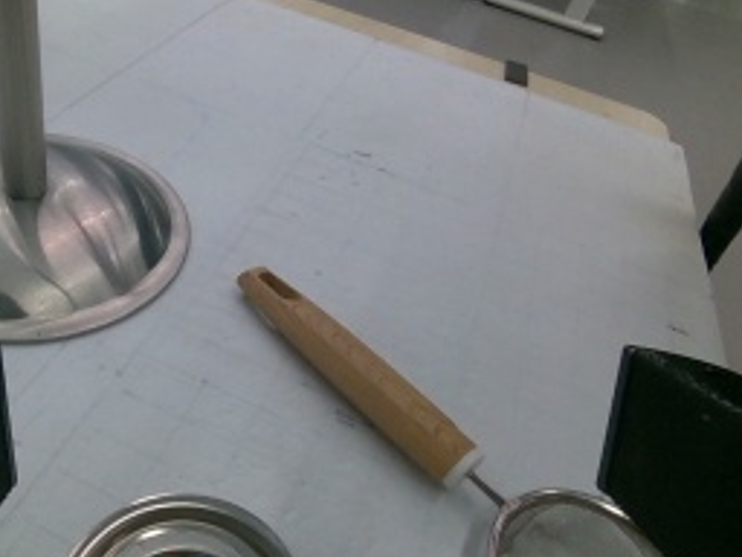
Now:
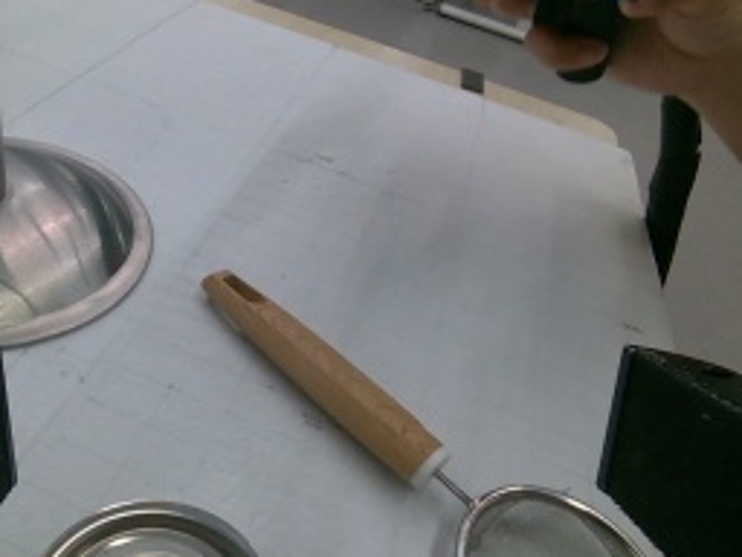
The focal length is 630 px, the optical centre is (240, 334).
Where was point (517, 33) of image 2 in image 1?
[568, 21]
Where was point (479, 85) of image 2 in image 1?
[523, 77]
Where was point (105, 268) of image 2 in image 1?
[143, 263]
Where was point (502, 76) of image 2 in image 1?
[549, 67]
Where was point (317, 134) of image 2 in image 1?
[355, 130]
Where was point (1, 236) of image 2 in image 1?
[42, 231]
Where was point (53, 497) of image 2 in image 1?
[90, 487]
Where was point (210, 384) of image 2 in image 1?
[244, 380]
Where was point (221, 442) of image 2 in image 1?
[254, 437]
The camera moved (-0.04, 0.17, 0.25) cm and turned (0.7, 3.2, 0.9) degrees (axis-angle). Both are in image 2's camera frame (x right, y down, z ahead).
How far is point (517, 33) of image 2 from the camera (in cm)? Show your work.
Match in image 1: (568, 21)
Lens distortion: small
With the camera's turn undone = (568, 21) rotated by (-0.7, -3.2, -0.9) degrees = (518, 34)
Parallax in x = 518 − 517 = 1 px, too small to triangulate
Estimated depth ≈ 265.7 cm
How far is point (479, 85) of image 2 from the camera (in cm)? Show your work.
Match in image 1: (523, 77)
Lens distortion: small
With the camera's turn undone = (523, 77) rotated by (-0.7, -3.2, -0.9) degrees = (477, 88)
Parallax in y = 88 − 85 = 3 px, too small to triangulate
Estimated depth ≈ 56.8 cm
